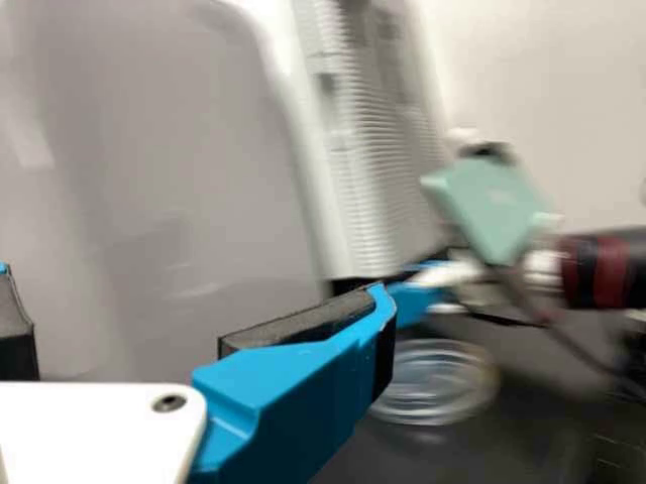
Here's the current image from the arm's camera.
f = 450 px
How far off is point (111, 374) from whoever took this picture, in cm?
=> Roughly 33.4 cm
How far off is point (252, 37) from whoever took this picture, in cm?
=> Roughly 51.2 cm
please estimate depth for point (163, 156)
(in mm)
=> Roughly 394 mm
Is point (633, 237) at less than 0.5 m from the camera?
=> Yes
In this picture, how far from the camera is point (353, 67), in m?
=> Roughly 0.531 m
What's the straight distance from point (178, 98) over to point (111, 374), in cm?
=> Roughly 24.3 cm
